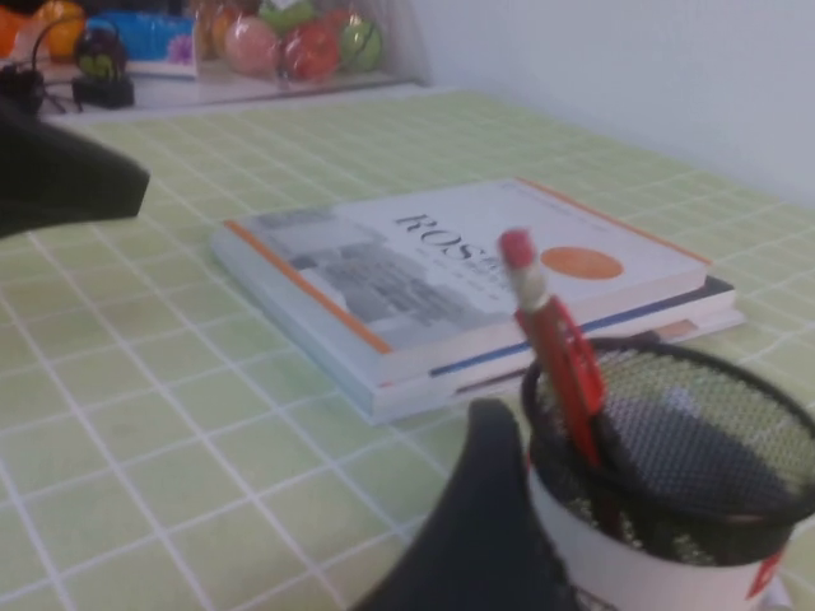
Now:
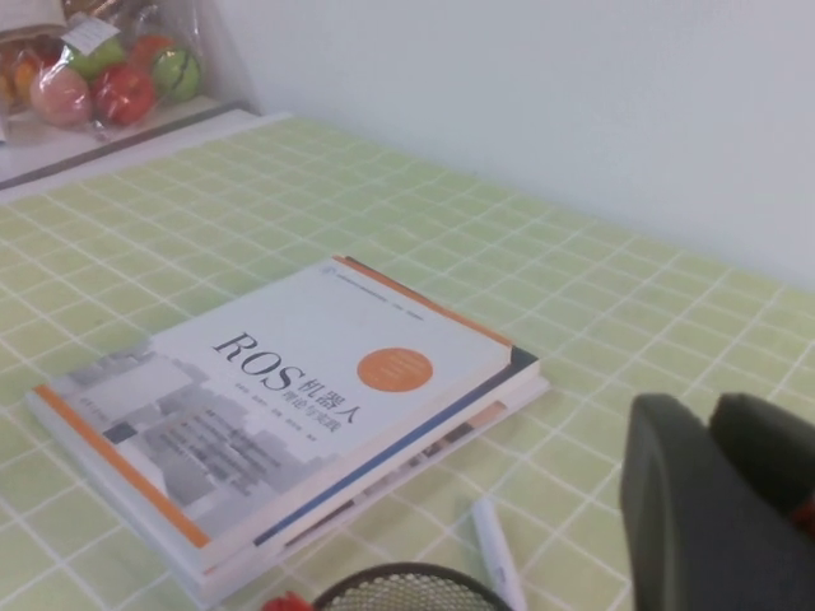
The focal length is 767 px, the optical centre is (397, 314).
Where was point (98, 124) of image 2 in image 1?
[283, 72]
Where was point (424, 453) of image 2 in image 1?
hidden
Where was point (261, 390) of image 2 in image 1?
[441, 256]
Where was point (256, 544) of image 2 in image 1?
[432, 375]
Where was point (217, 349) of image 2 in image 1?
[397, 221]
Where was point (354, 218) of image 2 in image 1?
[527, 167]
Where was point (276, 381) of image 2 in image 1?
[457, 252]
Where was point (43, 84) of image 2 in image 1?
[239, 31]
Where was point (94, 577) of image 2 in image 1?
[264, 382]
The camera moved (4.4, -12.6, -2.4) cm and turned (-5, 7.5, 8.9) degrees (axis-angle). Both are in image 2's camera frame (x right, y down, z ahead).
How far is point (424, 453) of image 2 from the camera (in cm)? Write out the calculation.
Match in image 1: hidden, so can't triangulate
Depth ≈ 49.7 cm
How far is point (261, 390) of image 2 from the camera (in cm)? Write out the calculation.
Match in image 1: (441, 256)
Lens distortion: small
With the camera's turn undone = (441, 256) rotated by (5, -7.5, -8.9) degrees = (326, 190)
Shift in y = 190 - 390 = -200 px
Pixels from centre = 190 - 314 = -124 px
Depth = (focal length × move down - pixels from centre × move ahead) / shift = (767 × (-12.6) - (-124) × (-2.4)) / (-200) = (-9664.2 - 297.6) / (-200) = -9961.8 / (-200) = 49.8 cm
